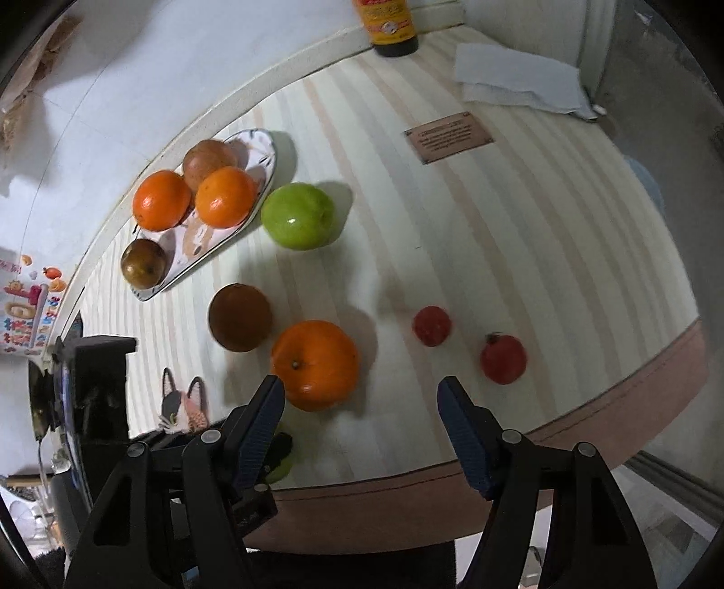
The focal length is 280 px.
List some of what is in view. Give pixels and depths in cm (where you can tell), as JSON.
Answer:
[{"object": "loose orange", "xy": [315, 362], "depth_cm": 16.4}, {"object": "brown card", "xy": [447, 135], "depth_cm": 20.9}, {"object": "dark sauce bottle", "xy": [388, 22]}]

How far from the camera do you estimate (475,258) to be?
18.7cm

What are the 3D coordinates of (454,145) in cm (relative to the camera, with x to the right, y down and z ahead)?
(8.2, -14.2, 20.5)

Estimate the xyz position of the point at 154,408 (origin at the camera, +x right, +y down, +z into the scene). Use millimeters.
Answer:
(-269, 131, 273)

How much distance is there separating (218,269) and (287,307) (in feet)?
0.34

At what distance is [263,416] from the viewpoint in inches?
3.35

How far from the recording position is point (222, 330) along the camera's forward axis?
0.616ft

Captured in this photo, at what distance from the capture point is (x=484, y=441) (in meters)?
0.07

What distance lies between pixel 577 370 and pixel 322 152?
294mm

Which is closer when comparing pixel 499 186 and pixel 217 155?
pixel 499 186

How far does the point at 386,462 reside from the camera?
7.16 inches

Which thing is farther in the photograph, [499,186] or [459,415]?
[499,186]

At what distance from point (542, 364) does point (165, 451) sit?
211 millimetres

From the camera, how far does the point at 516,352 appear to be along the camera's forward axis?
0.15 meters

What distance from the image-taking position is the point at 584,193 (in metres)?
0.16

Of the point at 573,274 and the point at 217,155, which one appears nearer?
the point at 573,274

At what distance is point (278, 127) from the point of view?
27.8 centimetres

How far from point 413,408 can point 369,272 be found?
10.6 cm
